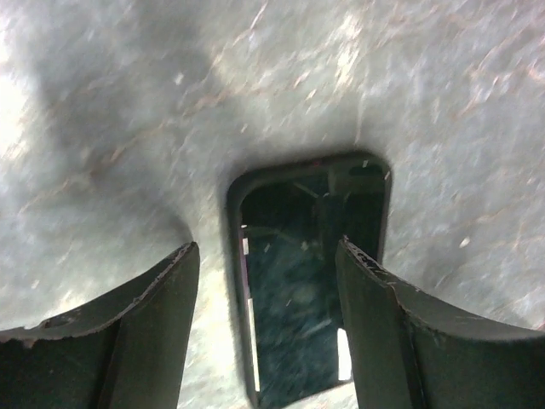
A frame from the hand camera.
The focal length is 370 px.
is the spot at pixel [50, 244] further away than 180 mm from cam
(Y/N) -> N
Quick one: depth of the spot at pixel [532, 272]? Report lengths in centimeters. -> 29 cm
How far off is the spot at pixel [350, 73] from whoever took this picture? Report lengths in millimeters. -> 144 mm
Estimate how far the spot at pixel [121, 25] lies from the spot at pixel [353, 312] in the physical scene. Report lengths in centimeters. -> 11 cm
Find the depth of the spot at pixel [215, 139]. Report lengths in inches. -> 5 in
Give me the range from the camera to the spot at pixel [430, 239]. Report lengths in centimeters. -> 22 cm
